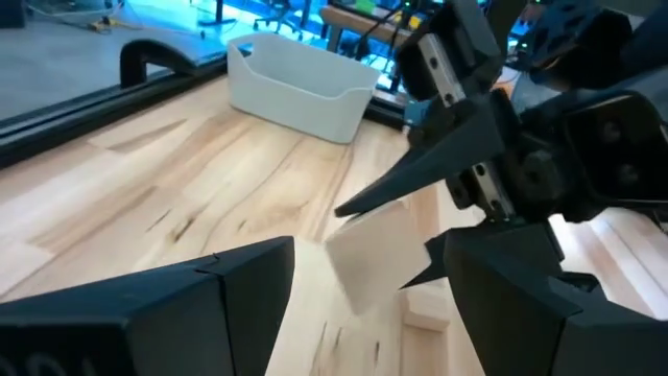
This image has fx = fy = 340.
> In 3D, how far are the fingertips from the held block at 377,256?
About 1.3 cm from the held block at 377,256.
